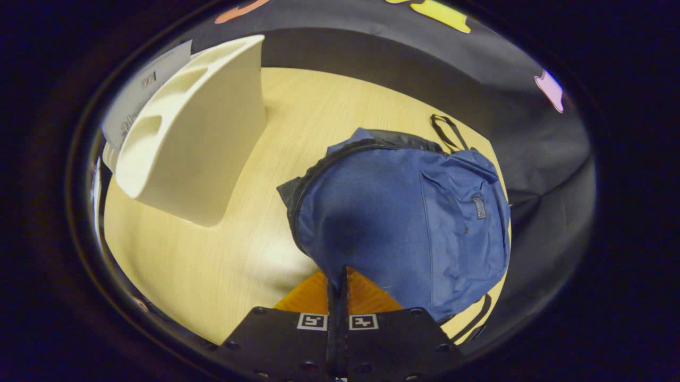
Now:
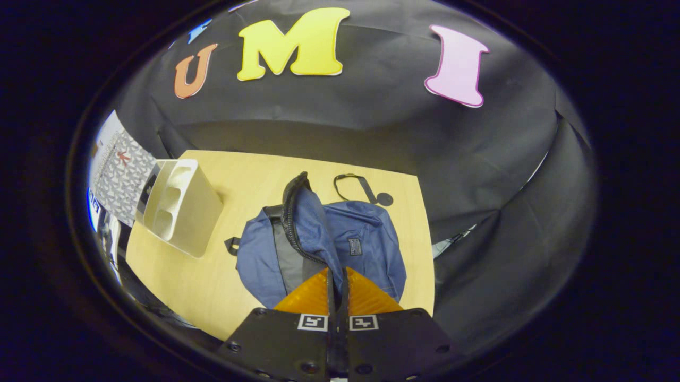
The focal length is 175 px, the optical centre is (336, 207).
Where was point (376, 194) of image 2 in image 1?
[469, 147]
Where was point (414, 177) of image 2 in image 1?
[489, 143]
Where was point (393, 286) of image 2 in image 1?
[505, 250]
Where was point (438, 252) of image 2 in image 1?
hidden
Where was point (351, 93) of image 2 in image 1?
[475, 49]
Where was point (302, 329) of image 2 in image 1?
on the gripper
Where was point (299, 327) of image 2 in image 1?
on the gripper
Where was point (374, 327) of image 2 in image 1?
on the gripper
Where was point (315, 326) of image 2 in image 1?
on the gripper
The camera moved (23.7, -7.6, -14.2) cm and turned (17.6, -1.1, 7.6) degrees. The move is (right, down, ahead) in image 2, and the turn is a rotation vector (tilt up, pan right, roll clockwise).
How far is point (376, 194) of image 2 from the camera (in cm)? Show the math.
Same point in image 1: (469, 147)
Lens distortion: too large to triangulate
Depth: about 54.4 cm
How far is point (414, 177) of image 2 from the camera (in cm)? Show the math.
Same point in image 1: (489, 143)
Lens distortion: too large to triangulate
Depth: about 61.5 cm
